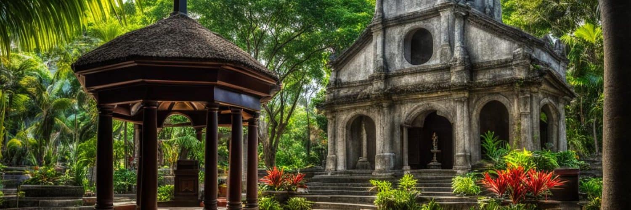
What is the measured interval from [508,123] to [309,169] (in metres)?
9.27

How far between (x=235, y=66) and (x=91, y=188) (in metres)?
13.9

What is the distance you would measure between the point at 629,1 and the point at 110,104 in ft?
21.5

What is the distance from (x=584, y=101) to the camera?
86.3ft

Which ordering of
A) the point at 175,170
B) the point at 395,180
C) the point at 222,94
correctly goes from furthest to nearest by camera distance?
the point at 395,180, the point at 175,170, the point at 222,94

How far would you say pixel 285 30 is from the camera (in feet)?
90.1

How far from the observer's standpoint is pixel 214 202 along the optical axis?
7.70 m

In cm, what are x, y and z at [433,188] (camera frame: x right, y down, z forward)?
(385, 273, 1770)

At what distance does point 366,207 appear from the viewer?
15.6 metres

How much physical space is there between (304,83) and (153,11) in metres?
10.1

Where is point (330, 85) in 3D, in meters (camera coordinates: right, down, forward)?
(0.67, -0.89, 24.19)

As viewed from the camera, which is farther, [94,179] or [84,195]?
[94,179]

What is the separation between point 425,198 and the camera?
534 inches

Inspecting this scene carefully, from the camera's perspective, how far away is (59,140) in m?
42.8

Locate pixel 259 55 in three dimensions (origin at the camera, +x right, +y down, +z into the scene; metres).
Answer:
(-3.16, -2.78, 30.47)

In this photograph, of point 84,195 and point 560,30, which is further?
point 560,30

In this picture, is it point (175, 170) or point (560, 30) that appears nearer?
point (175, 170)

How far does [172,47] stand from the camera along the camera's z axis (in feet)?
24.0

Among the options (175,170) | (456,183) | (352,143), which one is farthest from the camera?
(352,143)

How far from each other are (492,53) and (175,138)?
43.5 ft

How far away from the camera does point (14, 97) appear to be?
18.9 metres

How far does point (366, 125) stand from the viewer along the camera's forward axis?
24.6 metres

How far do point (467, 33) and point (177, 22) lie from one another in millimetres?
14639
